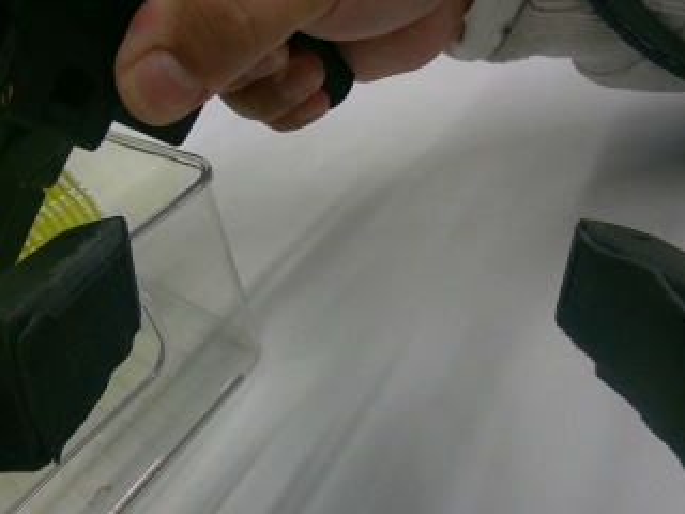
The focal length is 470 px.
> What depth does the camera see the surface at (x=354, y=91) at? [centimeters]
roughly 35.8 centimeters
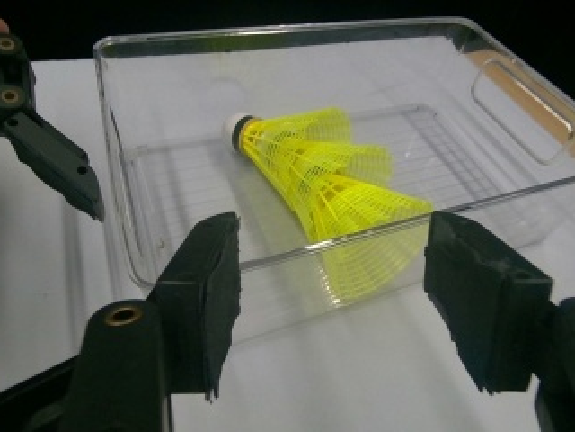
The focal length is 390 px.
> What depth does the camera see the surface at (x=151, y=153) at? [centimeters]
roughly 26.6 centimeters
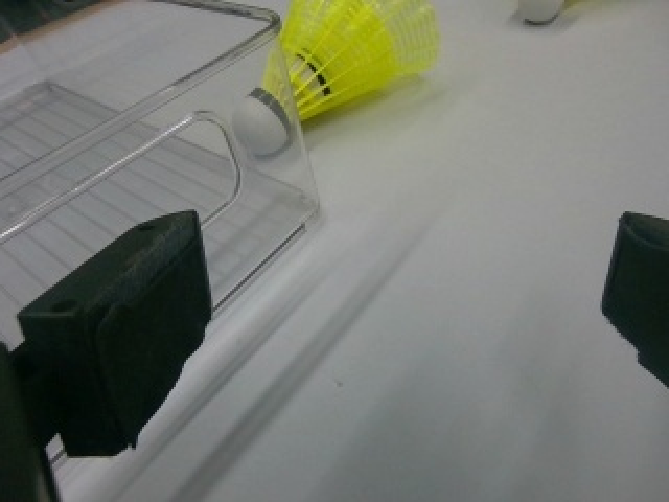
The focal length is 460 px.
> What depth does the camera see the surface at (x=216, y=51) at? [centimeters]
roughly 16.7 centimeters
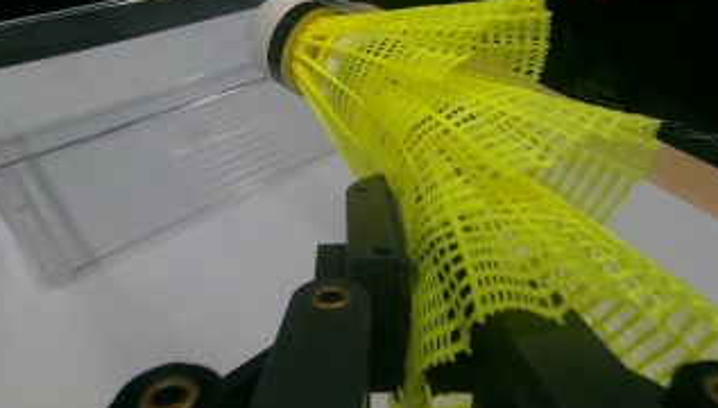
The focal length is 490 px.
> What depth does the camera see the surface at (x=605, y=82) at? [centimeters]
roughly 177.0 centimeters
